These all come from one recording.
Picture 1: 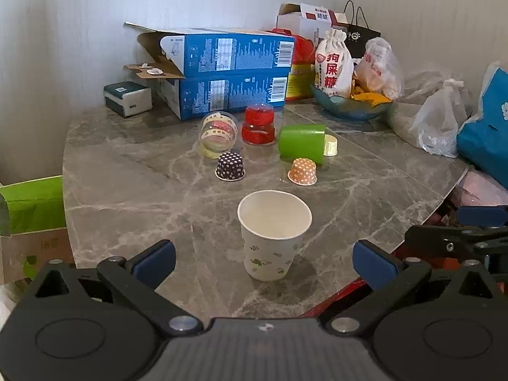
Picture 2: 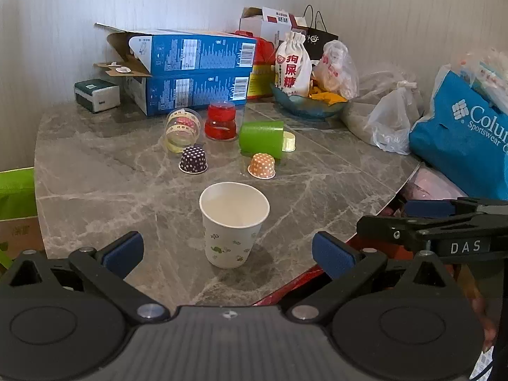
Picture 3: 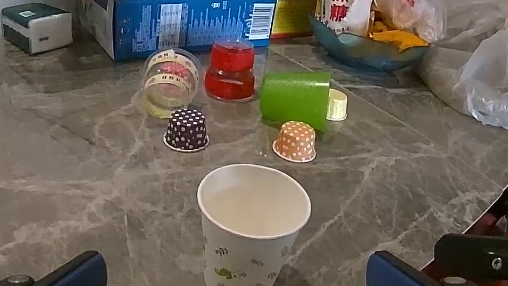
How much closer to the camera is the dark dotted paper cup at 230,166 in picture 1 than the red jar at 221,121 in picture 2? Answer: 10.0 cm
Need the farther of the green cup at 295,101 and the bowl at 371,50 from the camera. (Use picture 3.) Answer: The bowl
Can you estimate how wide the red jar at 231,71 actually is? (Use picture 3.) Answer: 6.3 cm
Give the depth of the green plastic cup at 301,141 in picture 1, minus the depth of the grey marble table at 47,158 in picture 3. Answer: 8.9 cm
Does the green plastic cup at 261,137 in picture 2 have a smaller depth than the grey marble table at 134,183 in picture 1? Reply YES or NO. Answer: NO
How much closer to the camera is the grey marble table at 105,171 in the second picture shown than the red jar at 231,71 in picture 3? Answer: 9.6 cm
